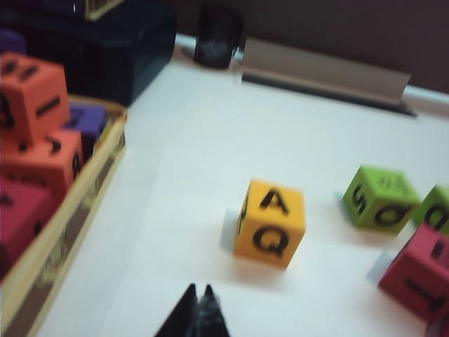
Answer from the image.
What forward advance puts the fingertips level with the magenta block at [415, 277] (centimeters)?
12.7
Fingertips to the yellow-orange block at [271, 219], what's the distance (centimeters)?
16.9
Is the magenta block at [415, 277] positioned to the left or right of the gripper in this frame?
right
How far away from the fingertips is the lime-green cube at [381, 199] (centimeters)?
28.0
